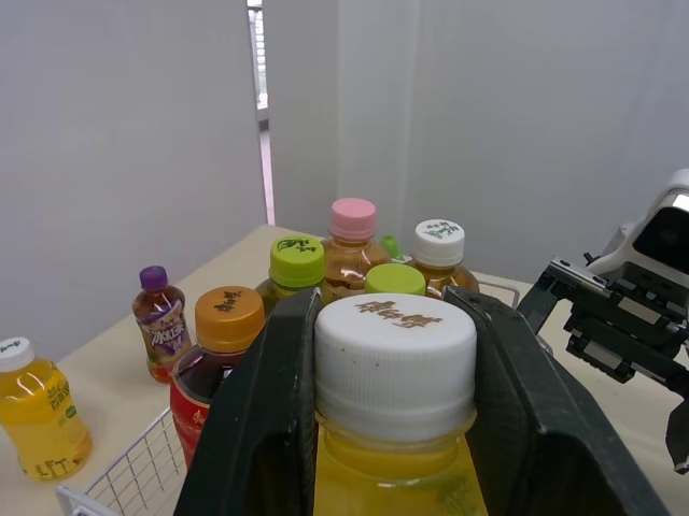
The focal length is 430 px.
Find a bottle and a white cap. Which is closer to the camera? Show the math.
Bottle: pixel (41, 421), depth ~ 37.0 cm
White cap: pixel (395, 354), depth ~ 6.9 cm
Compare the depths: 6.9 < 37.0
Closer: white cap
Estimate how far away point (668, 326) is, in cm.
18.3
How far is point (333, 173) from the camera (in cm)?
95.5
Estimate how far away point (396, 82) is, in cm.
97.5
